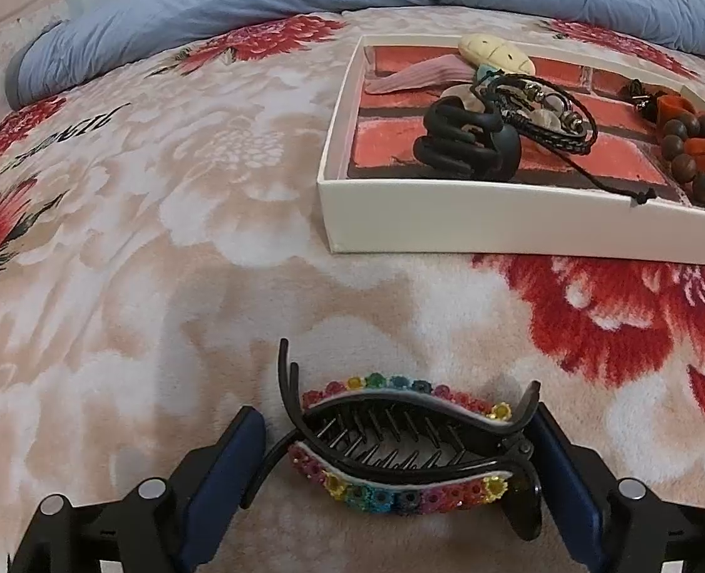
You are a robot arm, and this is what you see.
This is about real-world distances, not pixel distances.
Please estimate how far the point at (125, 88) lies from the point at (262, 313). Roughly 0.518 meters.
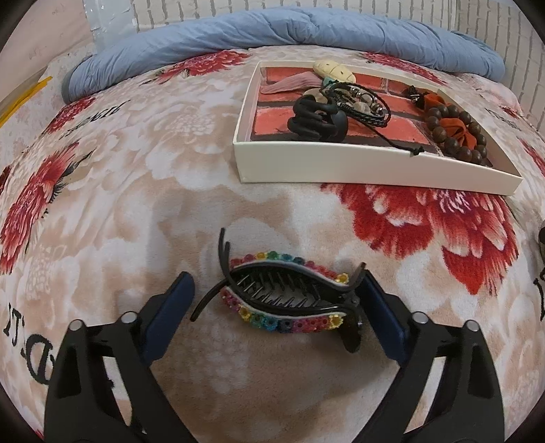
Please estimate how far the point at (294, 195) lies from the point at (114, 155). Roughly 0.215 meters.
